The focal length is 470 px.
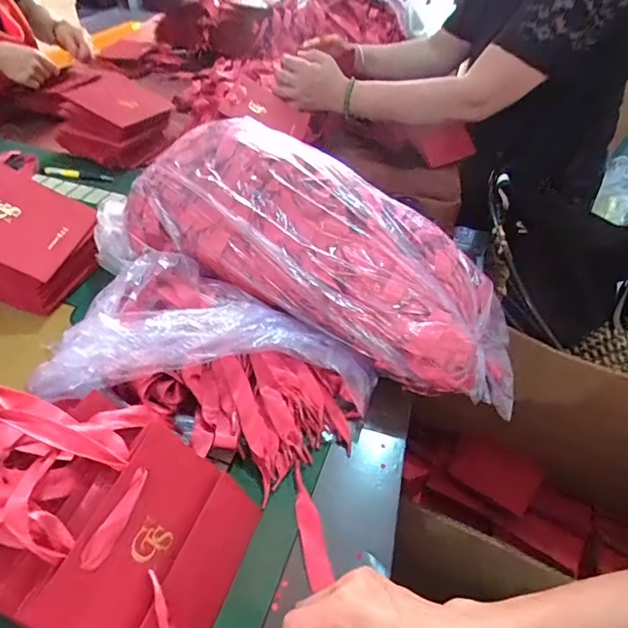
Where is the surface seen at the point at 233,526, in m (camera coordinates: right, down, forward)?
(-0.067, 0.176, 0.387)

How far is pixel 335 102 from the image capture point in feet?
3.084

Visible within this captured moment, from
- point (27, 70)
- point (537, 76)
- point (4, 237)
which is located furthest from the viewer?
point (27, 70)

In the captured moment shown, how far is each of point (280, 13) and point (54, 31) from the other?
0.562m

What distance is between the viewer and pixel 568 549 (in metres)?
0.779

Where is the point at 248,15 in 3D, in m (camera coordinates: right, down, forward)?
(-0.175, -0.800, 1.254)

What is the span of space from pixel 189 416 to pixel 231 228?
8.38 inches

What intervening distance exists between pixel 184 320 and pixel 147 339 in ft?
0.128

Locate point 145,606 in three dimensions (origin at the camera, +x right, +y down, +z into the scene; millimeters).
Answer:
(-114, 198, 317)

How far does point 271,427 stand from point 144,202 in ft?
1.051

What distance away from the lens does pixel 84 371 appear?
40.3cm

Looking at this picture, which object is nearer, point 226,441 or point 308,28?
point 226,441

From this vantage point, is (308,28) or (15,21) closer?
(15,21)

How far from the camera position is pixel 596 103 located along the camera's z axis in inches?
37.54

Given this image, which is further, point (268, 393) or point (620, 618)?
point (268, 393)

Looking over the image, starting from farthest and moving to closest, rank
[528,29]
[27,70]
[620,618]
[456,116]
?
[27,70], [456,116], [528,29], [620,618]

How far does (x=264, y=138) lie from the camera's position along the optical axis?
626mm

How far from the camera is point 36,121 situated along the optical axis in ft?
3.350

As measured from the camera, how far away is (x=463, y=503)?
81.4 centimetres

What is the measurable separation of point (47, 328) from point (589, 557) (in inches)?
35.26

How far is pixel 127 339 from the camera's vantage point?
41.8cm

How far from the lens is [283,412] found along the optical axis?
45.4cm
